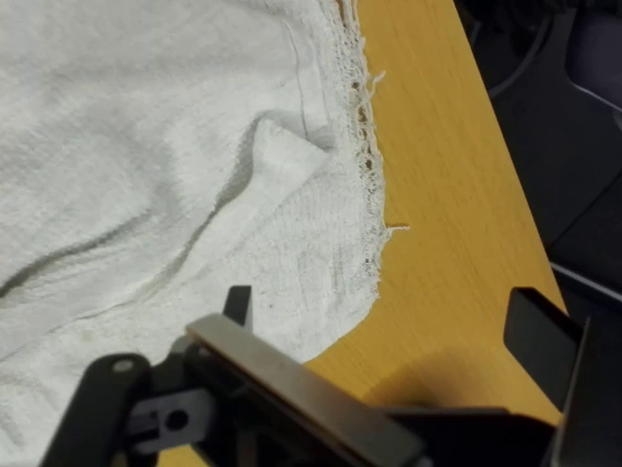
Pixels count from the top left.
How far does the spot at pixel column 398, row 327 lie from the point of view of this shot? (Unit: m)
0.391 metres
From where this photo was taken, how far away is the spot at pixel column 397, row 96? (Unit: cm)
30.1 centimetres
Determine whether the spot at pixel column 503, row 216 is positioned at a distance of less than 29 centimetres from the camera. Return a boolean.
False
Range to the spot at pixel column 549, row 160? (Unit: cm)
176.1 centimetres
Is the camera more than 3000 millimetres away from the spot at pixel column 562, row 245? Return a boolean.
False
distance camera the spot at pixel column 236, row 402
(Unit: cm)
9.4 centimetres
